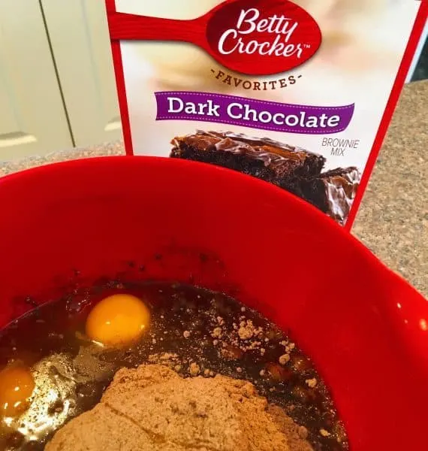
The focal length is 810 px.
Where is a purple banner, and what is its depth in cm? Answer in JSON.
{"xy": [251, 112], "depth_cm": 43.5}
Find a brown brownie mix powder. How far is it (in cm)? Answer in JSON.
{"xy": [181, 416], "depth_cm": 42.9}
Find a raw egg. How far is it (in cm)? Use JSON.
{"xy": [118, 320], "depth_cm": 48.1}
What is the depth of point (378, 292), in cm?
39.0
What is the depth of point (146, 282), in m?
0.512
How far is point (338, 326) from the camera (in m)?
0.436
